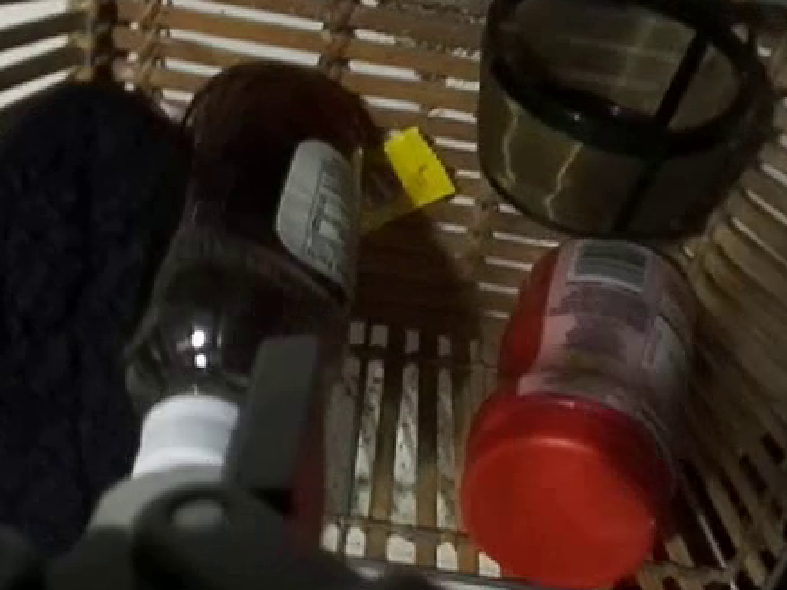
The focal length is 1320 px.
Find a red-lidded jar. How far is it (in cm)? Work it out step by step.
Position in the image: (565, 486)
Edge pixels: (489, 397), (680, 429)
Size in pixels = sqrt((680 - 489)**2 + (429 - 397)**2) = 194 px
Actual size ~ 6.3 cm
Distance = focal length * actual size / size in pixels = 1320 * 6.3 / 194 = 42.9 cm
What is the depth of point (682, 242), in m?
0.511
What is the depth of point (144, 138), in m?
0.456
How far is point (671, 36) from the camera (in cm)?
44.9
